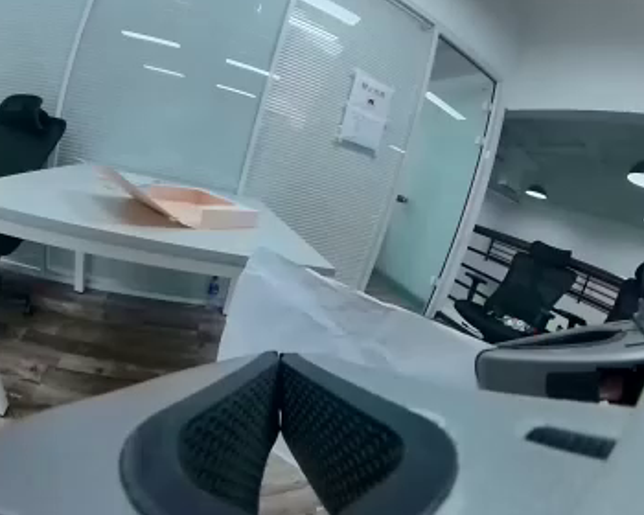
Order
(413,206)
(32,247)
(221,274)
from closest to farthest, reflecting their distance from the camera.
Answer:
(221,274)
(32,247)
(413,206)

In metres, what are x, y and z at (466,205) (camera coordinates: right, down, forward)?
(1.345, -0.454, 2.465)

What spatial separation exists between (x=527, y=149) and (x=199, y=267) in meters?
3.81

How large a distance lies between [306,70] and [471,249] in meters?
2.51

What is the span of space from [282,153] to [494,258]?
2.55m

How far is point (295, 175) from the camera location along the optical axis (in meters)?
1.64

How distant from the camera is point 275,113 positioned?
1.44 metres

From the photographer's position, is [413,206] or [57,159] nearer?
[57,159]

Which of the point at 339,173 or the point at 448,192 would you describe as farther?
the point at 448,192

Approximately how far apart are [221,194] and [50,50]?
1268 millimetres

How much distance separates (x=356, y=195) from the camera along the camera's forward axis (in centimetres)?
187.7

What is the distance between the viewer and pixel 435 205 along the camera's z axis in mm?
2404

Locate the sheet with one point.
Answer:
[365,328]

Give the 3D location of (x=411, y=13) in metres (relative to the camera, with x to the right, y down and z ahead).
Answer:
(0.727, -1.721, 1.562)

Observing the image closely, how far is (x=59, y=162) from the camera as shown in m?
1.02

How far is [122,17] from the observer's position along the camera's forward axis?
0.88 m

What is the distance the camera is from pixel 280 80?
138.3 cm

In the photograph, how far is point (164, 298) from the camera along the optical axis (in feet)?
5.03
